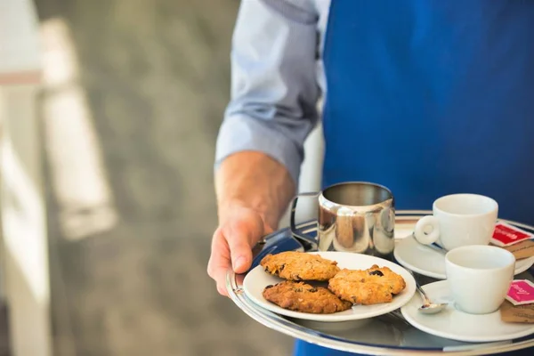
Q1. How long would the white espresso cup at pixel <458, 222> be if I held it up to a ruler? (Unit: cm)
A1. Around 8.8 cm.

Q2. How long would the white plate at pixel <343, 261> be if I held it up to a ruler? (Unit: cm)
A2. Around 16.2 cm.

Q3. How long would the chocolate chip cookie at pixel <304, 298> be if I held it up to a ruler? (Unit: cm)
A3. Around 8.2 cm.

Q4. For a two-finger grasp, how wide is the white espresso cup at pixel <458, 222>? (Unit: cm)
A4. Around 5.3 cm.

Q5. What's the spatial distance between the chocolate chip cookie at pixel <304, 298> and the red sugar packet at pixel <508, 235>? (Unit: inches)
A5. Around 10.5 in.

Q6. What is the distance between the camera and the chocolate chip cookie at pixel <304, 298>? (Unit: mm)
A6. Around 1061 mm.

